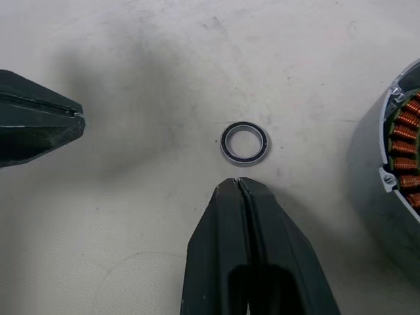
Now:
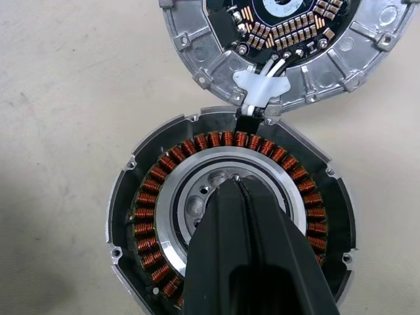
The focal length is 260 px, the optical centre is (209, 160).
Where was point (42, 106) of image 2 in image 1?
[235, 32]
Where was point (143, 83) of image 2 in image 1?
[347, 23]
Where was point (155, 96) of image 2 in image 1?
[363, 38]
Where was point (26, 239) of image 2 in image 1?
[230, 160]
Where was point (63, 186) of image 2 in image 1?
[265, 115]
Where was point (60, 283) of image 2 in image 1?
hidden
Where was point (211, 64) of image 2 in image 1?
out of view
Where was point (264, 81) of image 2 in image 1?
out of view
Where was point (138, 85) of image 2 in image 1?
[341, 24]
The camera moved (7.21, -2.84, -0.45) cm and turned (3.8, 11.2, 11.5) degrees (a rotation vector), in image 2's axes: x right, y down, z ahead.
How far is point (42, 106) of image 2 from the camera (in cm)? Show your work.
In image 1: (235, 32)
Lens distortion: too large to triangulate
Depth by eye: about 15.1 cm
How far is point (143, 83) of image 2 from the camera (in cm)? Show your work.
In image 1: (347, 23)
Lens distortion: small
With the camera's turn undone = (347, 23) rotated by (-3.8, -11.2, -11.5) degrees = (260, 35)
Disparity in x = 260 - 143 = 117 px
Pixels from centre = 260 - 209 = 51 px
Depth = (focal length * move right - pixels from centre * move ahead) / disparity = (260 * 7.21 - 51 * (-0.45)) / 117 = (1874.6 - (-22.95)) / 117 = 1897.55 / 117 = 16.2 cm
